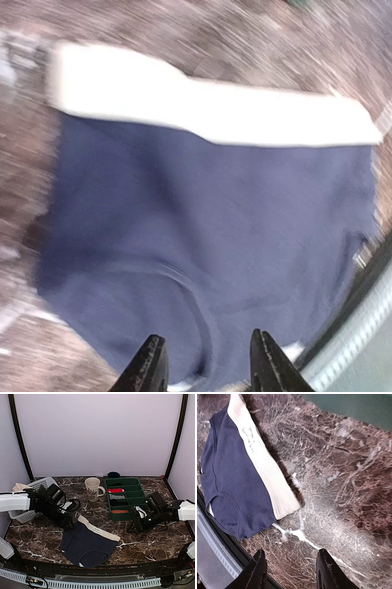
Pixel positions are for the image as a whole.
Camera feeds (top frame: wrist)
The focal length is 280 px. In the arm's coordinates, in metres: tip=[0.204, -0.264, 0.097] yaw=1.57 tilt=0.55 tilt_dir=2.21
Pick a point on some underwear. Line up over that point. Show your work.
Underwear: at (210, 237)
Where the gripper would land: (151, 275)
Error right in the image ≈ 0.040 m
Error up in the image ≈ 0.020 m
Image right, in the arm's axes = (cos(yaw), sin(yaw)) = (cos(1.57), sin(1.57)) = (0.001, 1.000)
Image up, in the arm's axes = (-sin(yaw), cos(yaw)) = (-1.000, 0.001)
Move = error right × image right + error up × image up = 0.040 × (0.001, 1.000) + 0.020 × (-1.000, 0.001) = (-0.020, 0.040) m
New position = tip + move = (0.204, -0.264) + (-0.020, 0.040) = (0.184, -0.224) m
Distance to move = √((-0.020)² + 0.040²) = 0.045 m
Already lined up (within 0.02 m)? 0.045 ≥ 0.02, so no
